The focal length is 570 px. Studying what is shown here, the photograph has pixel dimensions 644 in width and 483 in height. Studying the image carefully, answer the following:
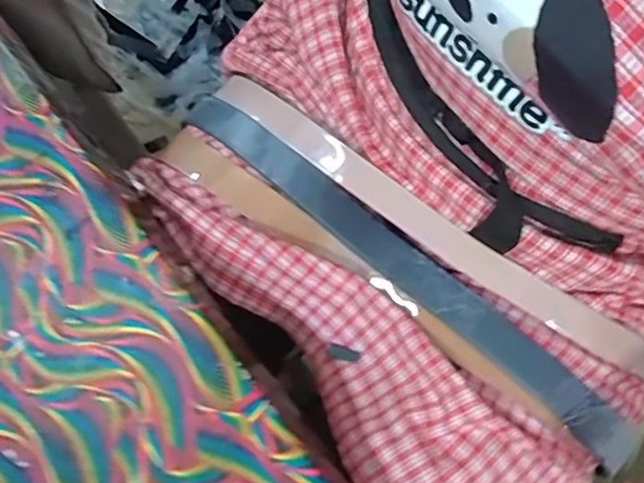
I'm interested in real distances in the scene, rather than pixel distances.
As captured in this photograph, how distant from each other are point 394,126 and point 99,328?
0.639 feet

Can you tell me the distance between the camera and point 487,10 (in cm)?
19.2

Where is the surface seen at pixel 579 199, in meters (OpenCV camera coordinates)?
(0.123, -0.020, 0.259)

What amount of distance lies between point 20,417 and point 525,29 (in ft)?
0.957

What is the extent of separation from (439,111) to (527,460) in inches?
8.37

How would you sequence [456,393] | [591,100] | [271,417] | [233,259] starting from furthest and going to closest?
[233,259]
[456,393]
[271,417]
[591,100]

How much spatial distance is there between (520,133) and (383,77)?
0.384 feet

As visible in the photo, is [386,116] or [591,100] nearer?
[591,100]

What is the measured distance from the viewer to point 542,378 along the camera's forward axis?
332 mm

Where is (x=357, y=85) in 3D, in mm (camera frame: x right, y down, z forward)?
(23, -98, 354)

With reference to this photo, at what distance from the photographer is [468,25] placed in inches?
8.11

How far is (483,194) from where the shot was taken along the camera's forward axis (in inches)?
12.38

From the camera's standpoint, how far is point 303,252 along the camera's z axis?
36.5 cm

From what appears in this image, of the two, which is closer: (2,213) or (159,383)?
(159,383)

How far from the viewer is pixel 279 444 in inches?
11.35

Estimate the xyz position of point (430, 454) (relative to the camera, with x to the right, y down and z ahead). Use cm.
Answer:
(6.3, 12.3, 32.4)

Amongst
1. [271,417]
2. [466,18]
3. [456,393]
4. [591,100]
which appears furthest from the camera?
[456,393]

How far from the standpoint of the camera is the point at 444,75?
0.272 m

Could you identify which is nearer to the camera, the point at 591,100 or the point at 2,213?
the point at 591,100

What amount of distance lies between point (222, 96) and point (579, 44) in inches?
12.82

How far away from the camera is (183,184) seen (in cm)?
38.8

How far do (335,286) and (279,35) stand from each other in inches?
7.44

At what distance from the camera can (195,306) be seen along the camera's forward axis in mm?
311
